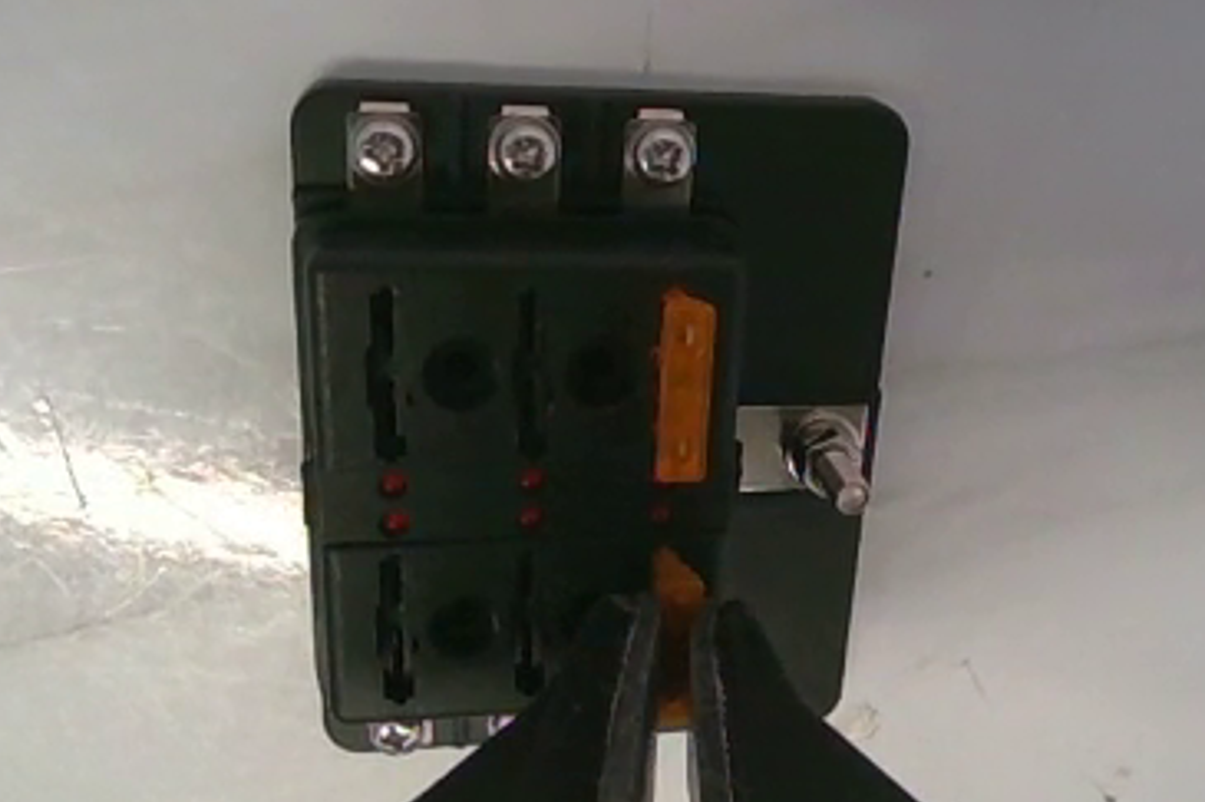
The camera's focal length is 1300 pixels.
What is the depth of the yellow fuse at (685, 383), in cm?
14.5
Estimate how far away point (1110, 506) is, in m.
0.18
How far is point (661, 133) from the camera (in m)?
0.14
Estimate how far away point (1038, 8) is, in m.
0.15
